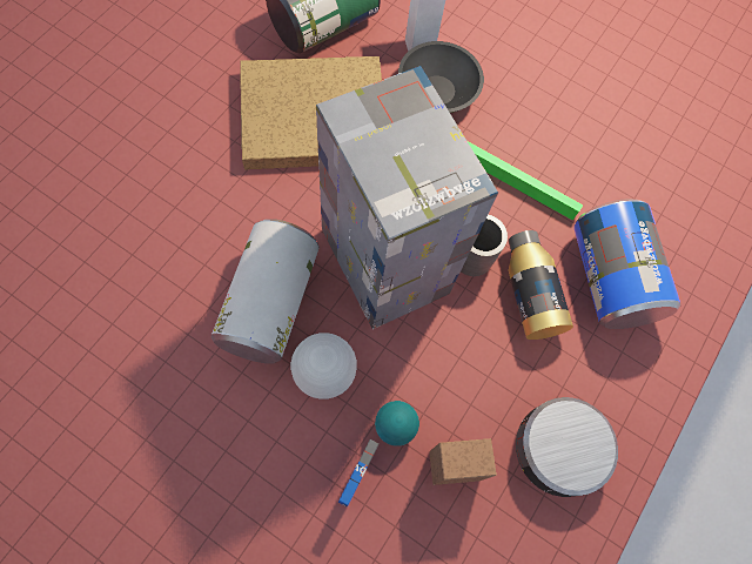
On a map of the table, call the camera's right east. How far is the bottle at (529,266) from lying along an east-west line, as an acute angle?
around 80°
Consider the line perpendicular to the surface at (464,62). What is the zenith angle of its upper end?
around 51°
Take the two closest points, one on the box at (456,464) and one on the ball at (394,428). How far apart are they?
around 1.8 cm
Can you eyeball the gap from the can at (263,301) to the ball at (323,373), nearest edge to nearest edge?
around 0.9 cm
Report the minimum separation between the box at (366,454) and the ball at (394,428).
around 0.7 cm
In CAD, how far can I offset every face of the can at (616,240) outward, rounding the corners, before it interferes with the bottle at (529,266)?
around 2.7 cm
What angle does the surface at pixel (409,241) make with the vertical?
around 0°
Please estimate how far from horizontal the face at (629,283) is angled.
around 30°
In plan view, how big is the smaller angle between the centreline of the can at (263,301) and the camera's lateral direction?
around 74°
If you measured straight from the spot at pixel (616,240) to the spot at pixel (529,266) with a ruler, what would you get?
around 8.3 cm
